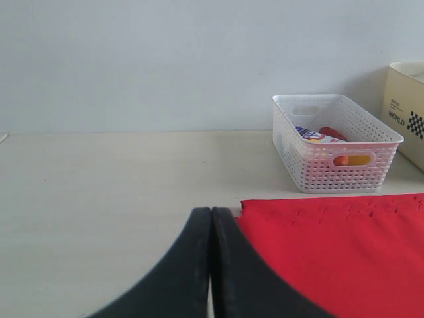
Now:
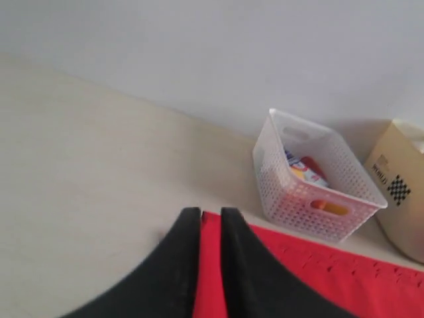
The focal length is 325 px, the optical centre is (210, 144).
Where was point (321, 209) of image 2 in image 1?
[345, 164]
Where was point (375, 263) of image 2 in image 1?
[415, 196]
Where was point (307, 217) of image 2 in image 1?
[336, 176]
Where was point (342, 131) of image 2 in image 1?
[347, 92]
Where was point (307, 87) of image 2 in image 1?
[298, 66]
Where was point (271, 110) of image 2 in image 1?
[274, 97]
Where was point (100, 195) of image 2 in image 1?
[151, 216]
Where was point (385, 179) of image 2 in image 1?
[403, 120]
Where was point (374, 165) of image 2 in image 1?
[389, 112]
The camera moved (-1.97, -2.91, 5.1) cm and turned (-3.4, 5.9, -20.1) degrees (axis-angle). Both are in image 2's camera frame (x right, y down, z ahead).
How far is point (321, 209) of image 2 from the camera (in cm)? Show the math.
Match in image 1: (345, 164)
Lens distortion: small
Corrected for the turn = (345, 164) rotated by (3.4, -5.9, 20.1) degrees = (296, 182)
Disparity in y = 182 − 209 = -27 px
Pixels from centre = 182 − 144 = 38 px
Depth = (focal length × move down − pixels from centre × move ahead) / disparity = (325 × (-2.91) − 38 × 5.1) / (-27) = (-945.75 − 193.8) / (-27) = -1139.55 / (-27) = 42.2 cm
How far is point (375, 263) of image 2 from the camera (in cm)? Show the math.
Match in image 1: (415, 196)
Lens distortion: small
Corrected for the turn = (415, 196) rotated by (3.4, -5.9, 20.1) degrees = (345, 232)
Disparity in y = 232 − 263 = -31 px
Pixels from centre = 232 − 144 = 88 px
Depth = (focal length × move down − pixels from centre × move ahead) / disparity = (325 × (-2.91) − 88 × 5.1) / (-31) = (-945.75 − 448.8) / (-31) = -1394.55 / (-31) = 45.0 cm
